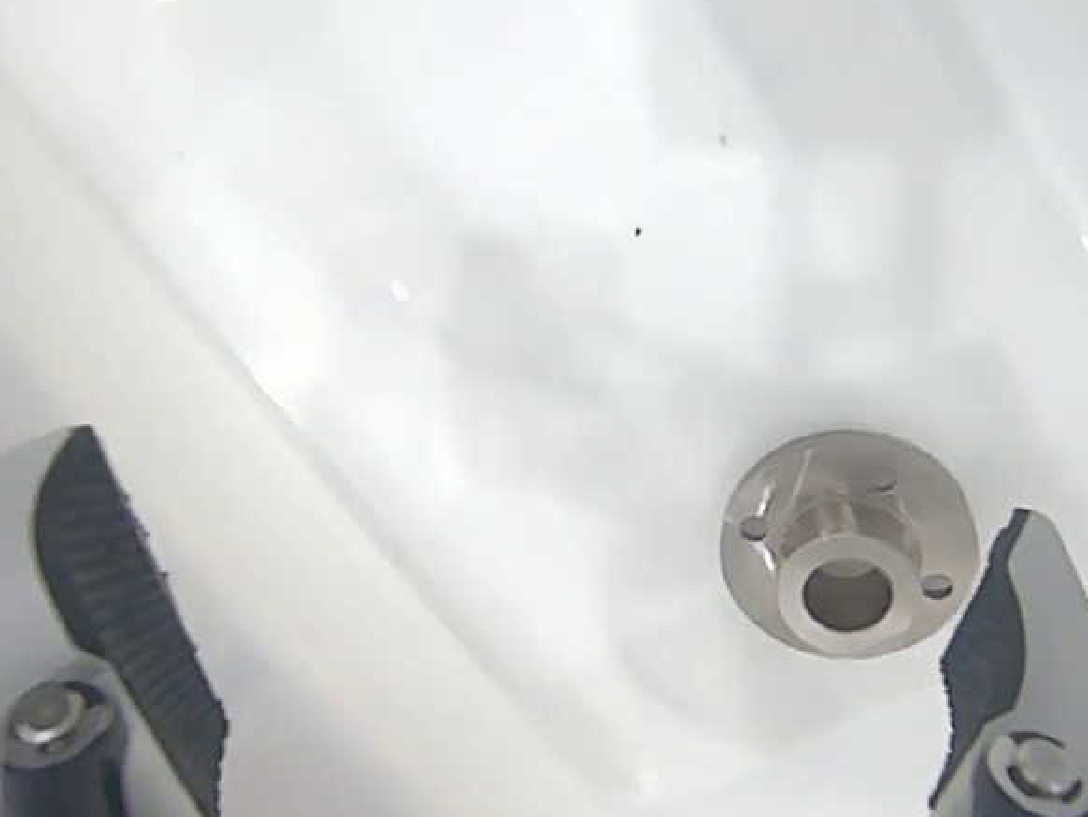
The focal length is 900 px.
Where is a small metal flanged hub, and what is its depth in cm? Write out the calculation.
Location: (853, 550)
Edges: (850, 430), (850, 657)
Apparent span = 657 - 430 = 227 px
Real span ≈ 4.9 cm
Distance from the camera = focal length · real span / apparent span = 900 · 4.9 / 227 = 19.4 cm
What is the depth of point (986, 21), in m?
0.156
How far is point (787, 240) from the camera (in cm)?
18.2
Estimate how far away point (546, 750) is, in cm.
25.7
